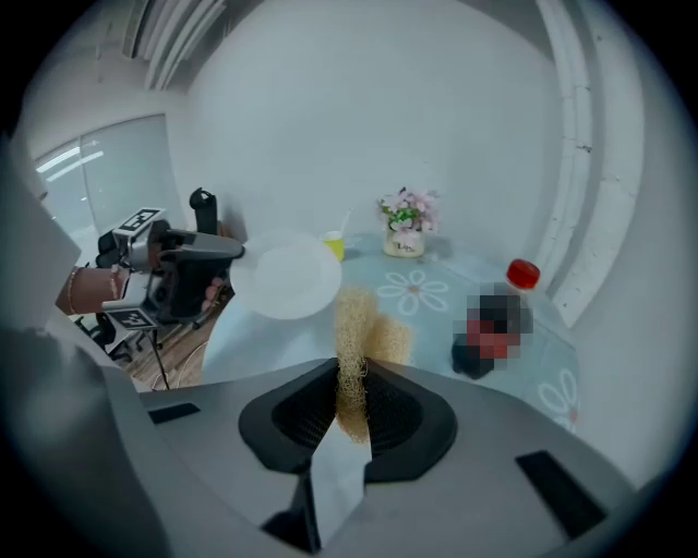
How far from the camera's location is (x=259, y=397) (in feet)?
0.18

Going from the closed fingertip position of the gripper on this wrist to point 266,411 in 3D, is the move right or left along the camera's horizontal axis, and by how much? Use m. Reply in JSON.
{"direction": "left", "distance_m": 0.024}

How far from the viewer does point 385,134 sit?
59.1 centimetres

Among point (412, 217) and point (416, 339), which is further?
point (412, 217)

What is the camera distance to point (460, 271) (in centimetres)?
37.4

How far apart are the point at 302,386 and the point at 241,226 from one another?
1788 millimetres

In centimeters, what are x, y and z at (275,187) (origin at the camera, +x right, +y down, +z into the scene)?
(-51.5, -62.6, 101.0)

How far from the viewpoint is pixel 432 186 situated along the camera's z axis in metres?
0.63

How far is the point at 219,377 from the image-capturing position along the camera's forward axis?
19.2cm

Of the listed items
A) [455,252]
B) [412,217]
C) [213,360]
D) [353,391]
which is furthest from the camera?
[455,252]

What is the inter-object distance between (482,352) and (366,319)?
0.454 feet

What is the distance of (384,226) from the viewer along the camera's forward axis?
400 mm

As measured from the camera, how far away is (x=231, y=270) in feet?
0.59

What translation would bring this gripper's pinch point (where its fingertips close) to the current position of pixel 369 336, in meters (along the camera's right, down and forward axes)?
(0.021, -0.010, 0.010)

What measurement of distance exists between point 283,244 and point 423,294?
0.913ft

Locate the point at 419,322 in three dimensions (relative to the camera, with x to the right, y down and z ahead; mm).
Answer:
(119, 75, 263)

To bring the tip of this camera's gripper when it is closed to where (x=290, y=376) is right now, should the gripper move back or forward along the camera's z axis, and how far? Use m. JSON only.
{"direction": "back", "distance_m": 0.030}

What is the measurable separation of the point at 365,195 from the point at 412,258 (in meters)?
0.50

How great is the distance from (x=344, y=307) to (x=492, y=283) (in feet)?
1.31

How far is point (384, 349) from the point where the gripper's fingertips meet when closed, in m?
0.04

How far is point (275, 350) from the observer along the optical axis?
23.7cm

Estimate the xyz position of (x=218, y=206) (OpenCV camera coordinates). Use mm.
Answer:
(-1457, -796, 1471)

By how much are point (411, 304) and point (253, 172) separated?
139.7 cm

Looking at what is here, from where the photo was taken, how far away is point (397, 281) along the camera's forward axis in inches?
14.43

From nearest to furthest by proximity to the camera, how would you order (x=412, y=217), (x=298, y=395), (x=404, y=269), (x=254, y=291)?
1. (x=298, y=395)
2. (x=254, y=291)
3. (x=412, y=217)
4. (x=404, y=269)

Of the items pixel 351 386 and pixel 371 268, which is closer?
pixel 351 386

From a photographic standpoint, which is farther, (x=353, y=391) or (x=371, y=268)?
(x=371, y=268)
